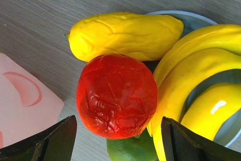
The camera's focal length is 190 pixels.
To pick up the red apple @ (115, 94), how wide is it across (centimetres)? No need to be exact. Just the number.

7

If you measured straight from the blue plate @ (236, 128) to the yellow wrinkled fruit @ (126, 34) with a ruler, what would you get (centimetres)? No need to be exact. Just the number.

17

